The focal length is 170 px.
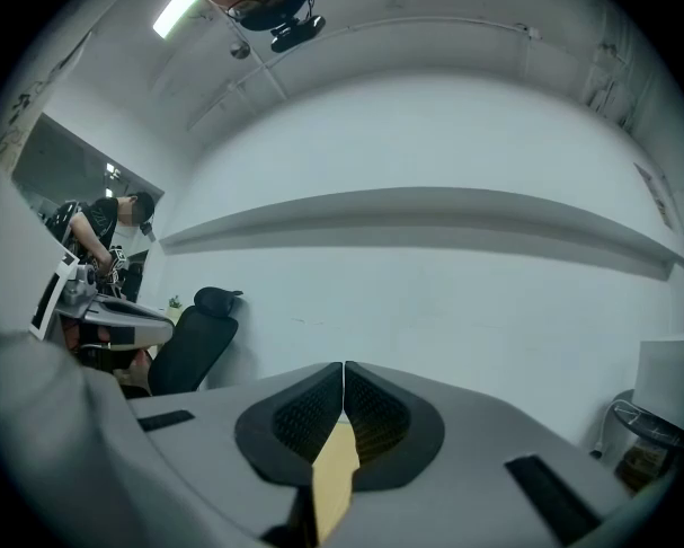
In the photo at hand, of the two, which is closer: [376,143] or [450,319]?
[450,319]

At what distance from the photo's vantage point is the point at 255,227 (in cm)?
101.0

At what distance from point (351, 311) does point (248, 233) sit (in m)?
0.846

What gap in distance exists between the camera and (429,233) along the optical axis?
629 millimetres

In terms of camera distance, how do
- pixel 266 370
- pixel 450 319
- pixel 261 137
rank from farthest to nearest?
pixel 261 137 → pixel 266 370 → pixel 450 319

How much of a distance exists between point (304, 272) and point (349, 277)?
8.82 inches

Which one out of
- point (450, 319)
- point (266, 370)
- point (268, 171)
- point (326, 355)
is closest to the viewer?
point (450, 319)

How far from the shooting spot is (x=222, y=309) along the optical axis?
76.3 cm

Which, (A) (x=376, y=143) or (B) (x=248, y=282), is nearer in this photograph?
(A) (x=376, y=143)

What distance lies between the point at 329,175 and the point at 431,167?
41.8cm

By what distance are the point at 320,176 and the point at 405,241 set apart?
0.471m

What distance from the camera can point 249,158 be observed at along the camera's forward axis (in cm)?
107.0

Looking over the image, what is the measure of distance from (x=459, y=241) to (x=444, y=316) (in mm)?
296

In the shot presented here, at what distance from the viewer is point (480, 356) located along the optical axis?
1.483 feet

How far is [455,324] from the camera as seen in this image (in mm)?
514

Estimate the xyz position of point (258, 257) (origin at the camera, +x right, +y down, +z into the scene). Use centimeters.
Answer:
(-48.0, -9.5, 92.1)

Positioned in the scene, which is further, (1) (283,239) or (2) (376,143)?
(1) (283,239)

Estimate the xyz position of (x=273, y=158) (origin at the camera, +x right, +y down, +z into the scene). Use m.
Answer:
(-0.438, -0.736, 0.923)

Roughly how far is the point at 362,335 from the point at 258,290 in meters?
0.594

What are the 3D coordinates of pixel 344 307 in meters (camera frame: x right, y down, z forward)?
(0.009, 0.133, 0.671)

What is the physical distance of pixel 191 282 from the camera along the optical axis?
117.9 centimetres

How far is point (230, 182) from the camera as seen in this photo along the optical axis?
105.0 centimetres

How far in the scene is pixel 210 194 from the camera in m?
1.143
